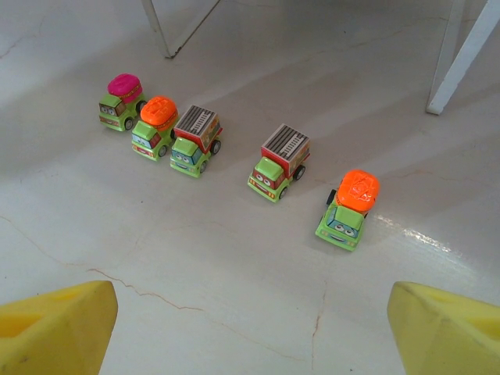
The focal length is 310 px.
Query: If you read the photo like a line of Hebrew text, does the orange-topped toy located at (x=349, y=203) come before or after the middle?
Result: before
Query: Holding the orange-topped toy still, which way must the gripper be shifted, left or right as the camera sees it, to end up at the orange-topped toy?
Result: right
